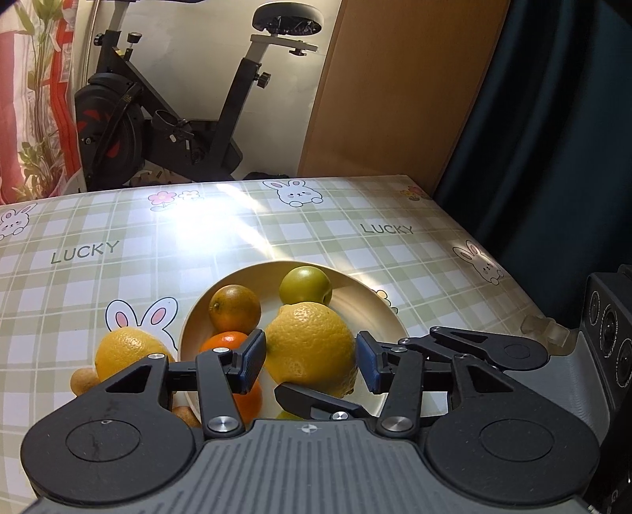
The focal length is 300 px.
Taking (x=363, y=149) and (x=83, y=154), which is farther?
(x=83, y=154)

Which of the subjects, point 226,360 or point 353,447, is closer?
point 353,447

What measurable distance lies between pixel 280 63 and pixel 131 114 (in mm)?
628

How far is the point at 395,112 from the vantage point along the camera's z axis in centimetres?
51.0

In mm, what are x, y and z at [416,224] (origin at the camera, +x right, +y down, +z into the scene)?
(170, -68, 446)

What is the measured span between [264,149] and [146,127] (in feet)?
1.822

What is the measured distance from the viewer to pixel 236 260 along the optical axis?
1.018 ft

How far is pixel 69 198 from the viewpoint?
0.322 m

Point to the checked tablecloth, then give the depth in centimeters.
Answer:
(277, 237), 35.1 centimeters

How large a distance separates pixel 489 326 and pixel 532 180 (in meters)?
0.295

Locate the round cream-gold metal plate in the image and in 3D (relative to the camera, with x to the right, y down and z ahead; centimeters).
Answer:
[379, 301], at (6.7, 3.2, 27.5)

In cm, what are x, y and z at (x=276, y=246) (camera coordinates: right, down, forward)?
(-3.8, -2.4, 34.0)

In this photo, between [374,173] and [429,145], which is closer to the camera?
[429,145]

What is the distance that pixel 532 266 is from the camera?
400 millimetres

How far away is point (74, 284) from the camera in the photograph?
233mm

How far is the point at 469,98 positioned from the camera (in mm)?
457

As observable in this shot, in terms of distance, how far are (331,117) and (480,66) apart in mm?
332

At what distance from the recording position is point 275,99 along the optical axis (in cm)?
113.0

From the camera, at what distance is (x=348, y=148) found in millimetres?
580
